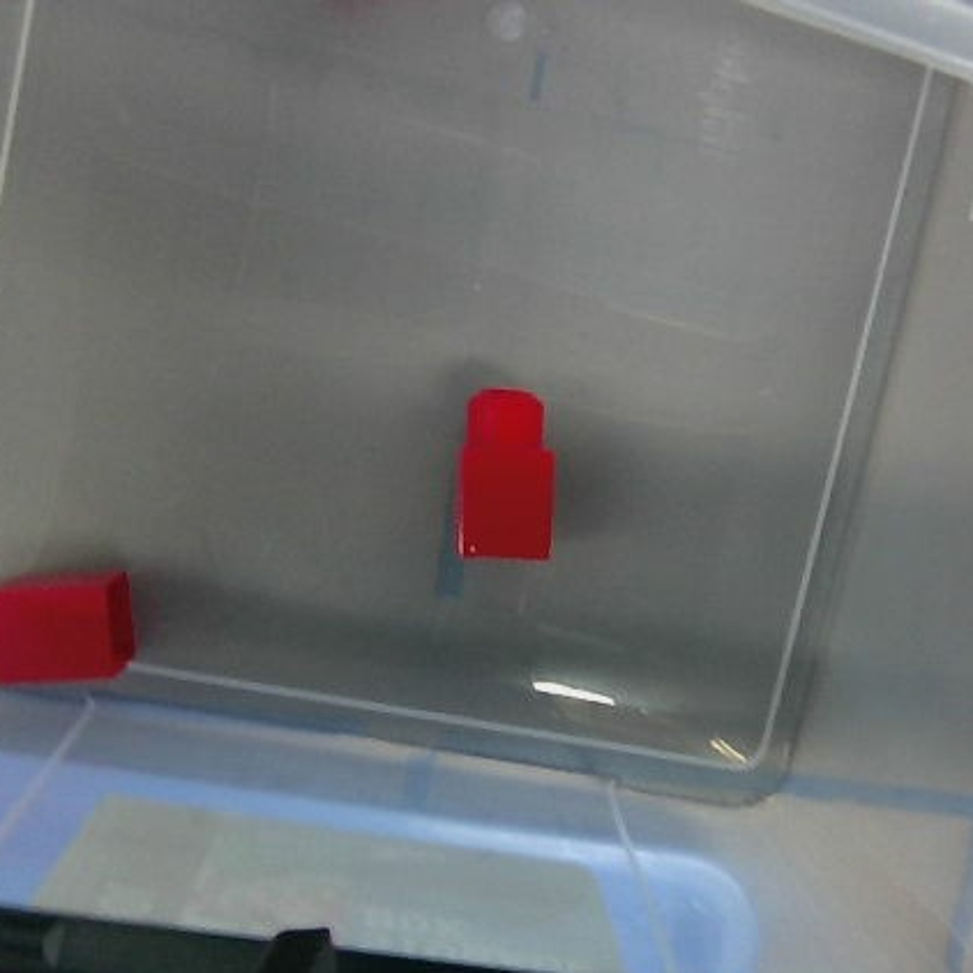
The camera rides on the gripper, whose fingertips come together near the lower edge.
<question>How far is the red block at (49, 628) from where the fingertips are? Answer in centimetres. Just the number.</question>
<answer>26</answer>
